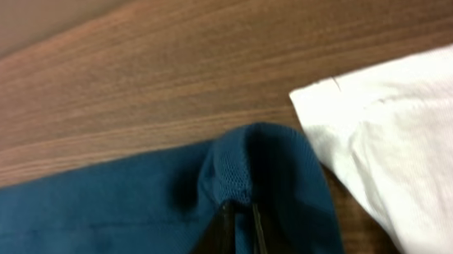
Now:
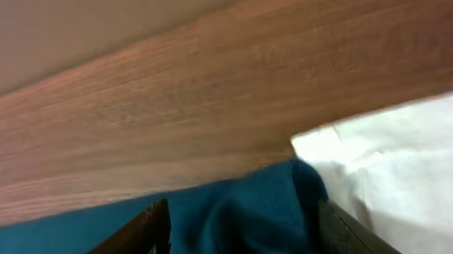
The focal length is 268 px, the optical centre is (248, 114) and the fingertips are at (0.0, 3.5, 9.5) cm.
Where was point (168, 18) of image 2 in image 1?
out of view
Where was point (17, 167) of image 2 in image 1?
[12, 132]
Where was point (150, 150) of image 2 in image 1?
[146, 111]
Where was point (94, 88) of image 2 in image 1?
[86, 51]
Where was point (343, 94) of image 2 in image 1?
[345, 46]
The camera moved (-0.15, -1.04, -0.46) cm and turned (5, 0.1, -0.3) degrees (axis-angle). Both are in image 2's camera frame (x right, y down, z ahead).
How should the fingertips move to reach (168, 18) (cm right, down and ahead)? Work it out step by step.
Same point in image 1: out of view, so can't triangulate
Estimated depth ≈ 20.1 cm
Right of the camera = (x - centre x) * depth / focal length = (168 - 248) * 20.1 / 268 = -6.0 cm
Down from the camera = (y - centre y) * depth / focal length = (18 - 114) * 20.1 / 268 = -7.2 cm
From the fingertips = (right, down, depth) - fingertips = (-6.0, -7.2, 20.1) - (0.0, 3.5, 9.5) = (-6.0, -10.7, 10.6) cm
If I closed now, would that point be between the fingertips? no
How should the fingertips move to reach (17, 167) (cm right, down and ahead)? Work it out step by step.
Same point in image 1: (12, 132)
Lens distortion: small
Without the rotation = (12, 132) rotated by (-5, -0.1, 0.3) degrees = (9, 154)
Disparity in y = 154 - 167 = -13 px
Pixels from centre = 154 - 114 = 40 px
Depth = (focal length * move down - pixels from centre * move ahead) / disparity = (268 * (-1.04) - 40 * (-0.46)) / (-13) = (-278.72 - (-18.4)) / (-13) = -260.32 / (-13) = 20.0 cm
Right of the camera ≈ -17.5 cm
Down from the camera ≈ 4.0 cm
From the fingertips = (right, down, depth) - fingertips = (-17.5, 4.0, 20.0) - (0.0, 3.5, 9.5) = (-17.5, 0.5, 10.5) cm
If I closed now, would that point be between the fingertips? no
